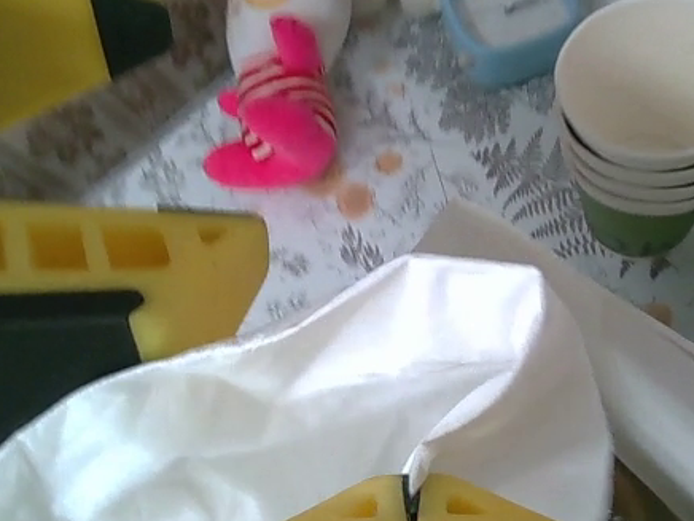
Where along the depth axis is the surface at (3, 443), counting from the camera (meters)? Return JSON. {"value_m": 0.099}
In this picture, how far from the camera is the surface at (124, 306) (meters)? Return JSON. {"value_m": 0.094}
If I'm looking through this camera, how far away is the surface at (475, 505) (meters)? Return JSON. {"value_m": 0.078}
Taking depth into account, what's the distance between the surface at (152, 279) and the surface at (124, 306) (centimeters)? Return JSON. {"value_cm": 0.8}
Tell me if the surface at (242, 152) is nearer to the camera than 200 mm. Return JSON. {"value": false}
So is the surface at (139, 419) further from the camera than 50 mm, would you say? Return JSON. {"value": true}
